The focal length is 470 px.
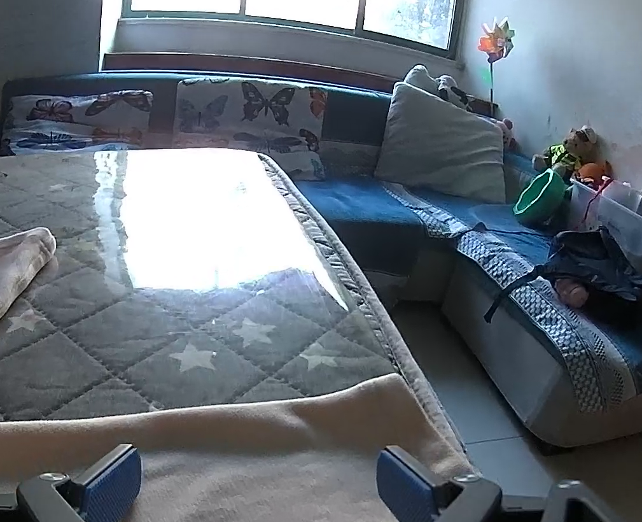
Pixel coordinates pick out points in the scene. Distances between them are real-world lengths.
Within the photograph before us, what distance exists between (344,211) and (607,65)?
1419mm

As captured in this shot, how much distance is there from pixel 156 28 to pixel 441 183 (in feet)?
5.557

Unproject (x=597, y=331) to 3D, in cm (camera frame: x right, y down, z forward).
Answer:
(72.9, 15.1, 108.2)

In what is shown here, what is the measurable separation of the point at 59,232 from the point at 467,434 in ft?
3.683

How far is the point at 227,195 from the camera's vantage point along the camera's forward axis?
1.533 feet

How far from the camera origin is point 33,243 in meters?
0.277

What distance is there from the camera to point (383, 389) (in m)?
0.196

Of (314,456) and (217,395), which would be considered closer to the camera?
(314,456)

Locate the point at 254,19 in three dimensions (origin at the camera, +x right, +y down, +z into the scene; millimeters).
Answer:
(-338, -1429, 2507)

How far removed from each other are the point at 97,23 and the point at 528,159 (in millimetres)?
2062

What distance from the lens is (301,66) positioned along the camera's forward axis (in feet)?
7.789

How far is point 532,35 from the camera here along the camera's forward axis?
7.002 ft

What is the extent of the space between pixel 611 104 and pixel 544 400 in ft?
4.573

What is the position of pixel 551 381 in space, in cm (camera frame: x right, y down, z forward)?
(59.9, 28.1, 108.3)

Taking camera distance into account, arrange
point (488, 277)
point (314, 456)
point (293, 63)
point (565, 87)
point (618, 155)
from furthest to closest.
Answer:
1. point (293, 63)
2. point (565, 87)
3. point (618, 155)
4. point (488, 277)
5. point (314, 456)

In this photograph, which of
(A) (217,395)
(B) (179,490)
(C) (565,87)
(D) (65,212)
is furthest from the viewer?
(C) (565,87)

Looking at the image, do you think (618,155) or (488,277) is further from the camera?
(618,155)

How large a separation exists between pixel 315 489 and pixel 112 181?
42.1 cm

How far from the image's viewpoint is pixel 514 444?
3.758 ft

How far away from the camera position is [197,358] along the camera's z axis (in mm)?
229

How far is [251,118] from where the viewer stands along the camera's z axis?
1825 mm

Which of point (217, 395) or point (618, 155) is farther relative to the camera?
point (618, 155)

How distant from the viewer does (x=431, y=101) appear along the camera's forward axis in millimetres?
2011
